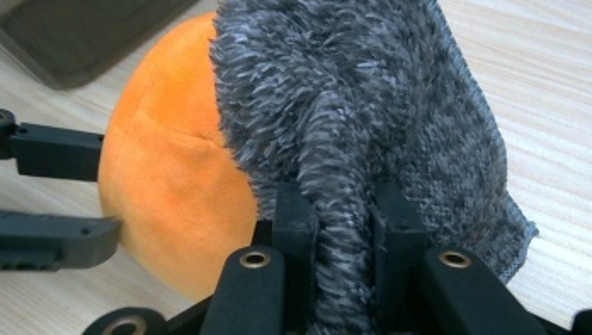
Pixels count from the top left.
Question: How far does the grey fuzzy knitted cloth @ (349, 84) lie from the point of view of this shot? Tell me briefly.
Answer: The depth is 91 mm.

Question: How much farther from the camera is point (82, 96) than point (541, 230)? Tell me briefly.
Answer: 65 mm more distance.

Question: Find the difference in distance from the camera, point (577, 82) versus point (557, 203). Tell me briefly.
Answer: Depth difference is 41 mm.

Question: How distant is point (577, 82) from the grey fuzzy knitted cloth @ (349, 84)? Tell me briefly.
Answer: Somewhere around 234 mm.

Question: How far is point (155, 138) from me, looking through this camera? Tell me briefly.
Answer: Point (155, 138) sits about 128 mm away.

